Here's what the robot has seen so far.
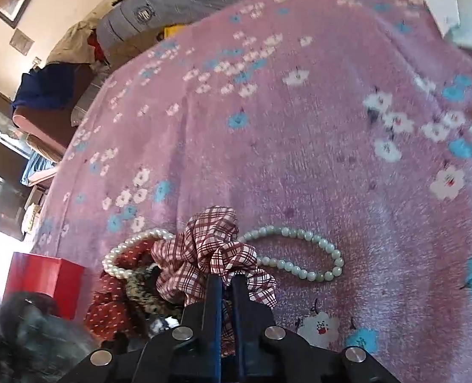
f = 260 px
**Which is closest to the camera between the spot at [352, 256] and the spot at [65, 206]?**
the spot at [352, 256]

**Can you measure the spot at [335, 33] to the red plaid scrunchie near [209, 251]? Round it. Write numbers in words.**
twenty-eight centimetres

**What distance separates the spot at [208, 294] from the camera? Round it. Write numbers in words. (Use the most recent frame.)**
ten centimetres

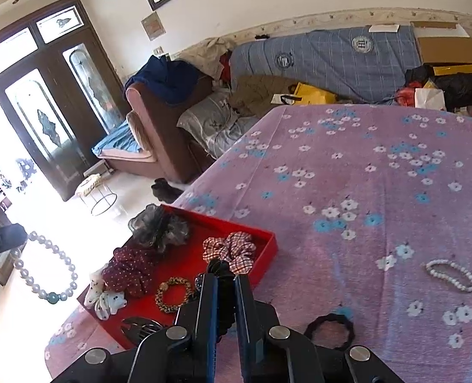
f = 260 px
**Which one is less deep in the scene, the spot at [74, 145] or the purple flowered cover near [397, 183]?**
the purple flowered cover near [397, 183]

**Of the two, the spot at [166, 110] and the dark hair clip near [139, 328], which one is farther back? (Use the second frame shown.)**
the spot at [166, 110]

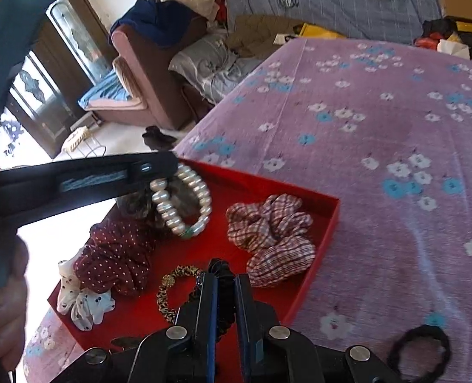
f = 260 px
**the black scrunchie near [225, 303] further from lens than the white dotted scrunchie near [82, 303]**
no

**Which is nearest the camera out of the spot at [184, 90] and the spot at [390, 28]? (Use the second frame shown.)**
the spot at [390, 28]

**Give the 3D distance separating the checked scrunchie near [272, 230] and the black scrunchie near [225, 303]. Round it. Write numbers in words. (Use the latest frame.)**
eleven centimetres

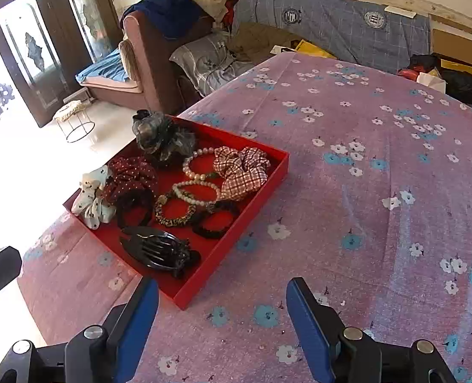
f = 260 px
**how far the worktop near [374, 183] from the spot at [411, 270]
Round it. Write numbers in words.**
fourteen centimetres

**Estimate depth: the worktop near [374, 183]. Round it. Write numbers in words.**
thirty-three centimetres

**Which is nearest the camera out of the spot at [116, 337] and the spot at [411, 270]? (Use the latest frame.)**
the spot at [116, 337]

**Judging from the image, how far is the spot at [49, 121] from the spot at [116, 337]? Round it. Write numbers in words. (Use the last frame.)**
three hundred seventy centimetres

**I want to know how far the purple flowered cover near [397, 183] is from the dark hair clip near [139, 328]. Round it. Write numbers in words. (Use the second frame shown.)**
forty-four centimetres

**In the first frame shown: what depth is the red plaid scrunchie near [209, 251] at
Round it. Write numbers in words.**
thirteen centimetres

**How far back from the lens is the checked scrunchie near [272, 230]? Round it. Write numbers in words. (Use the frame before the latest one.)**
twenty-two centimetres

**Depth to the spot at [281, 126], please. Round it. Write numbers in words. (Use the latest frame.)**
forty-four centimetres

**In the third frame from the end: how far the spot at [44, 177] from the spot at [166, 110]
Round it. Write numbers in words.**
two hundred thirty centimetres

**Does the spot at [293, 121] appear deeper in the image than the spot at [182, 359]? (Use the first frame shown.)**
yes

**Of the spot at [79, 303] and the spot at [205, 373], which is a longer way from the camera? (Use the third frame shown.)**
the spot at [79, 303]

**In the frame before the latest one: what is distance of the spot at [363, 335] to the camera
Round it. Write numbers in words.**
sixteen centimetres

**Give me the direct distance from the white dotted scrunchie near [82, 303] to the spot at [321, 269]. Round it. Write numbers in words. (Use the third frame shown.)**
twenty-three centimetres

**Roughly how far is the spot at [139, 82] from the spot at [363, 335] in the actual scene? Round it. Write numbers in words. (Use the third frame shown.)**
one hundred eighty-seven centimetres

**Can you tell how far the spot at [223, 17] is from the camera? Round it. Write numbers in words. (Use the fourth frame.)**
one hundred seventy-five centimetres

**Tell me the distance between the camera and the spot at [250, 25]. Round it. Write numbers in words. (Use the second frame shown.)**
one hundred eighty-five centimetres

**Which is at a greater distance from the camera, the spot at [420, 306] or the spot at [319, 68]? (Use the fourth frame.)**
the spot at [319, 68]

